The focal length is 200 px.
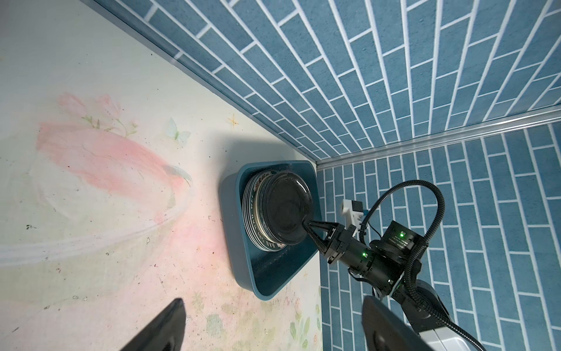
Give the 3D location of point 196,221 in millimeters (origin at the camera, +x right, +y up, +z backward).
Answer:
(-134, -48, -346)

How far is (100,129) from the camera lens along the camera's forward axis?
0.833 ft

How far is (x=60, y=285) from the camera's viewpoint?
0.696 feet

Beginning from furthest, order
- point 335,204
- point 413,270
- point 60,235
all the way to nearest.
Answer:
point 335,204, point 413,270, point 60,235

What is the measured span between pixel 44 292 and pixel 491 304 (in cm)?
89.6

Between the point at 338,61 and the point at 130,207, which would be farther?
the point at 338,61

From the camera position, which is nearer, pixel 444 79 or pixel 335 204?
pixel 444 79

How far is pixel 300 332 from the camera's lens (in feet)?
1.93

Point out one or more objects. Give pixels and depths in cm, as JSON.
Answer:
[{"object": "dark teal plastic bin", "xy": [240, 243], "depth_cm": 34.3}, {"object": "black plate", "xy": [288, 212], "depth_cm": 47.9}]

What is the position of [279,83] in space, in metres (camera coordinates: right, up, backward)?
(0.014, 0.220, -0.427)

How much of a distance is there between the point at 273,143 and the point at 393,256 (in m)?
0.39

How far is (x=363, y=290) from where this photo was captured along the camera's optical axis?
0.70 metres

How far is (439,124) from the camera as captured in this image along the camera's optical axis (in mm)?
581

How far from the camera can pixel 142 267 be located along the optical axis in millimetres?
274

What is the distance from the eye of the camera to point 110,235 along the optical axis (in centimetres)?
25.1

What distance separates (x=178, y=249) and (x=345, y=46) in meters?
0.43

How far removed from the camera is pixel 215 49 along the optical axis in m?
0.35

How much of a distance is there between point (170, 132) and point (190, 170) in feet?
0.21
